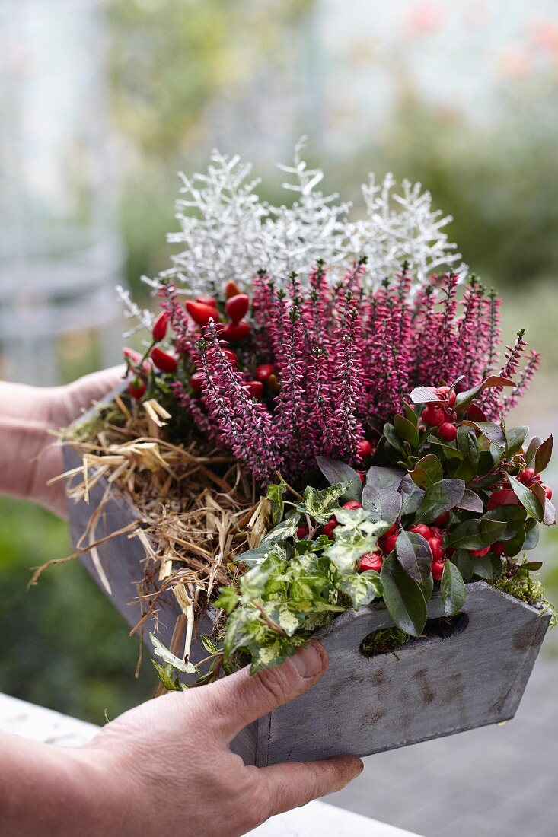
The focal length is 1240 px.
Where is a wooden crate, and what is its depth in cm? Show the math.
Pixel: (356, 678)
Edge pixels: (84, 564), (517, 704)
Span in the image = sqrt((517 - 84)**2 + (704 - 564)**2) = 455 px
Real span ~ 23.9 cm
Distance = focal length * real span / span in the image = 1240 * 23.9 / 455 = 65.1 cm
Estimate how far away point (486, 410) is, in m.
0.703
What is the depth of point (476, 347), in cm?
71.7
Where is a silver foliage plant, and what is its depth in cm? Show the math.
Pixel: (299, 230)
Edge pixels: (168, 235), (442, 230)
Span in the image = sqrt((442 - 168)**2 + (235 - 230)**2) = 274 px
Real span ~ 17.2 cm
Distance = focal length * real span / span in the image = 1240 * 17.2 / 274 = 77.8 cm
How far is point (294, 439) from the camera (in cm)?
68.1
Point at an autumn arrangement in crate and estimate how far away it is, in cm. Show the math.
Pixel: (321, 468)
Edge pixels: (237, 158), (392, 744)
Span in the image = sqrt((392 - 237)**2 + (744 - 158)**2) = 606 px
Real span ~ 33.1 cm
Distance = focal length * real span / span in the image = 1240 * 33.1 / 606 = 67.7 cm
